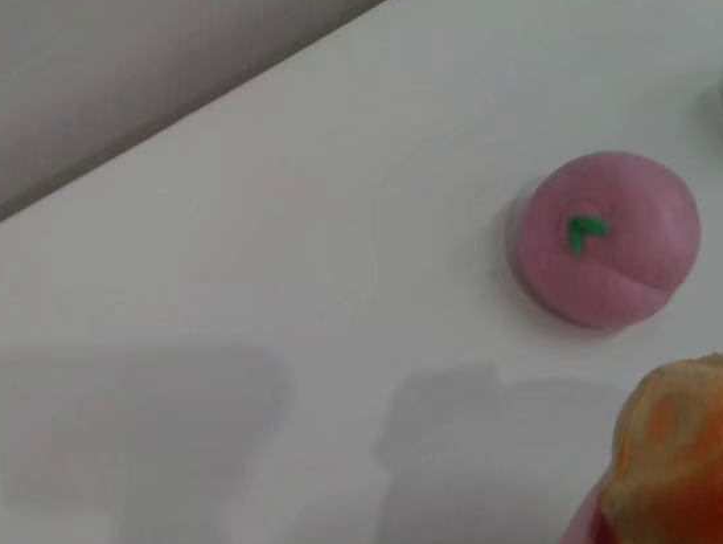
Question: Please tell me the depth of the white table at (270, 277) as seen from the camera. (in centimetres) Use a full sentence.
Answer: Along the camera's viewing axis, the white table at (270, 277) is 30.3 cm out.

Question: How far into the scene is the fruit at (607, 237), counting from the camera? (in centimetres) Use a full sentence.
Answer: The fruit at (607, 237) has a depth from the camera of 28.5 cm.

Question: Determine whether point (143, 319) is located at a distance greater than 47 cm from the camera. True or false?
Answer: False

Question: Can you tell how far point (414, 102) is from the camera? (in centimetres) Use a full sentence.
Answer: The camera is separated from point (414, 102) by 35.5 cm.

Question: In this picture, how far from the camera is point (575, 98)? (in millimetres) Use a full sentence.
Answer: The distance between the lens and point (575, 98) is 368 mm.

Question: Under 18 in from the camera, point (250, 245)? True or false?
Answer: True

